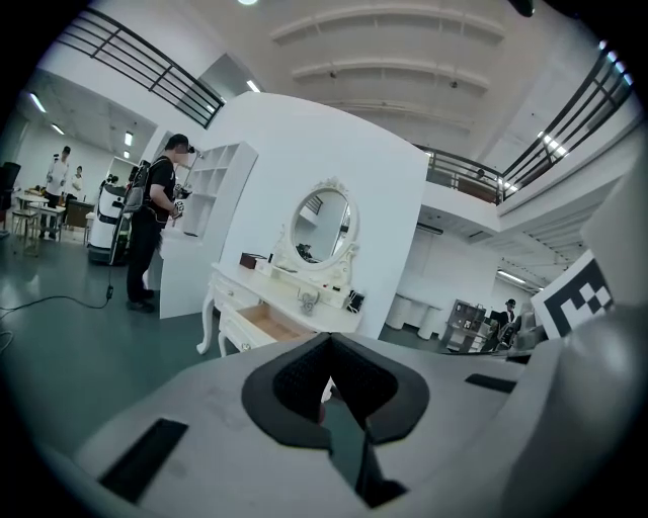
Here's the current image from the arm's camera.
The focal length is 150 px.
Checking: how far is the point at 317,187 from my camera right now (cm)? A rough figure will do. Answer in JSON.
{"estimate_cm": 110}

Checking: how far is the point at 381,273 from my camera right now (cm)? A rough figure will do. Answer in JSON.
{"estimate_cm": 97}

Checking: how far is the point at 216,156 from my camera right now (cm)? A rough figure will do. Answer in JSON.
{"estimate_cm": 137}

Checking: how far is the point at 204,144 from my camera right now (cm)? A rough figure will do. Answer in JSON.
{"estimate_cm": 204}

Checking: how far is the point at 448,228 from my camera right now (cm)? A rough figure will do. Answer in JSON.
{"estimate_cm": 294}

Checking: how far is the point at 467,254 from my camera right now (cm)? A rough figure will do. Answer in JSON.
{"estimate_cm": 291}

